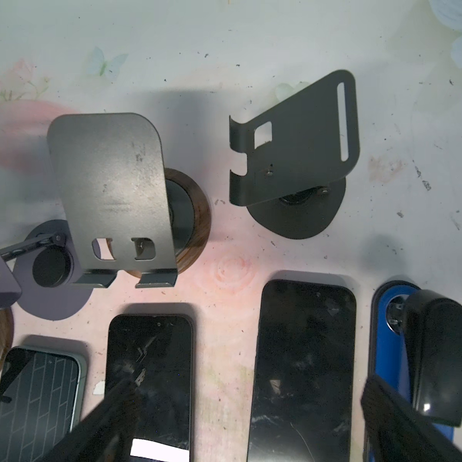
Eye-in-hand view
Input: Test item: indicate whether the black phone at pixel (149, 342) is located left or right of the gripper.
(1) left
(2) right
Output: (1) left
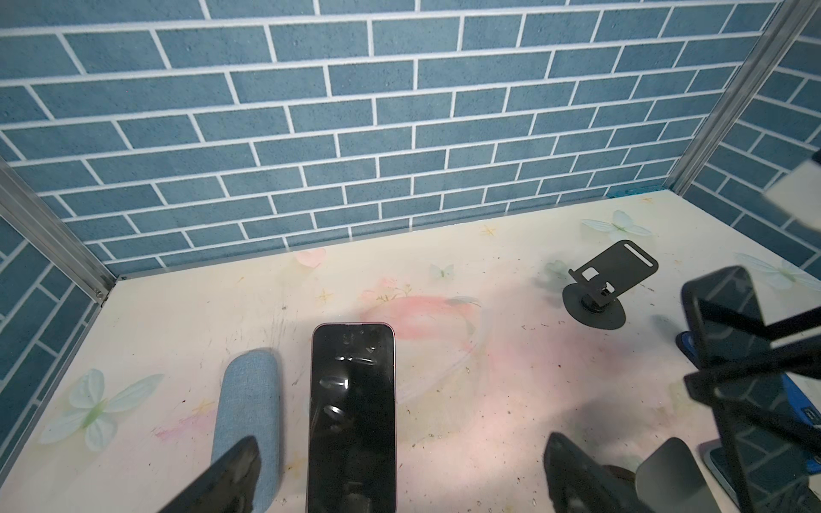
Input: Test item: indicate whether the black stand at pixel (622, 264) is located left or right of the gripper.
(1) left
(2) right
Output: (2) right
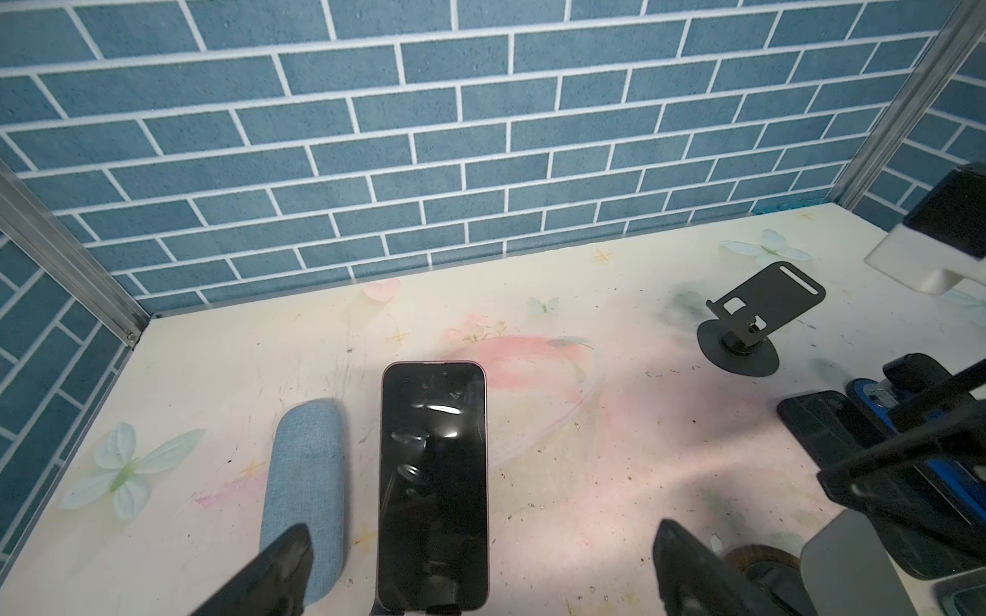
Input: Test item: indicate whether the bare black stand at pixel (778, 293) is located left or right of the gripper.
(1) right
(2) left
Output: (1) right
